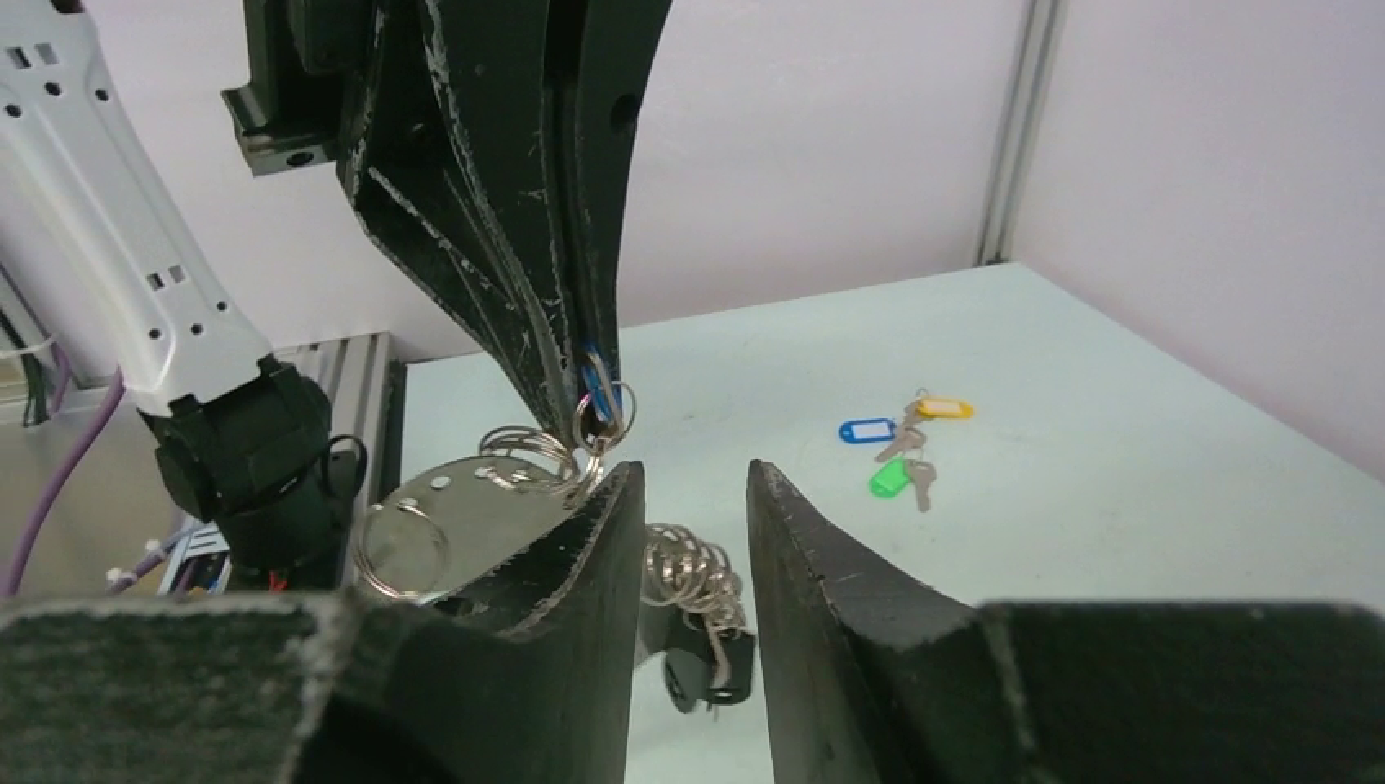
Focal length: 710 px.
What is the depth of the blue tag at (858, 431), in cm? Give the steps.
Actual span ≈ 4.5 cm
Edge pixels: (840, 431), (894, 431)
Span in pixels = 894 − 840 = 54 px
Depth = focal length × actual span / span in pixels = 710 × 4.5 / 54 = 59.2 cm
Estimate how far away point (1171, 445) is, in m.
0.559
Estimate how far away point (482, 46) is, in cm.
11.1
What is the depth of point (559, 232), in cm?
14.3
